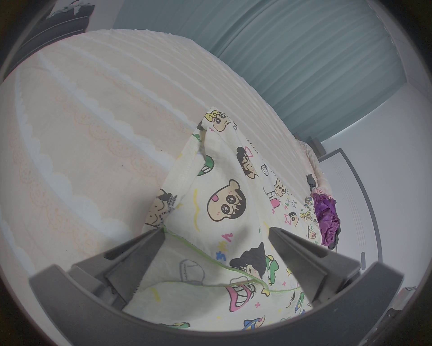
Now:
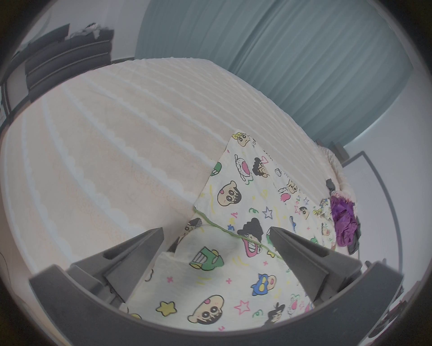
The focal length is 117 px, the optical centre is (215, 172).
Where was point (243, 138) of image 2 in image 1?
[221, 119]
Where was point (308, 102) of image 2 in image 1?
[290, 95]
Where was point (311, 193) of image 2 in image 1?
[296, 193]
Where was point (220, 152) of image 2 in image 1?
[184, 138]
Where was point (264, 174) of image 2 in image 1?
[250, 172]
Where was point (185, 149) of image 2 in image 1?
[116, 134]
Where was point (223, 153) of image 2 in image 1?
[188, 139]
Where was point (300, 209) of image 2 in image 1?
[290, 215]
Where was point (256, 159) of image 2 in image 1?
[239, 149]
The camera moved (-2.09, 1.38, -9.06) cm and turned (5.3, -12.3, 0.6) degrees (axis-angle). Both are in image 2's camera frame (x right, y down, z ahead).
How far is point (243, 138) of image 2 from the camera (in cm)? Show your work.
Same point in image 1: (221, 119)
Lens distortion: small
With the camera's turn undone = (221, 119) rotated by (-5.3, 12.3, -0.6) degrees = (246, 130)
Parallax in y = 130 - 138 = -8 px, too small to triangulate
Estimated depth ~ 28.1 cm
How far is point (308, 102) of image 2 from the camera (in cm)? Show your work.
Same point in image 1: (290, 95)
Lens distortion: too large to triangulate
Estimated depth ~ 96.9 cm
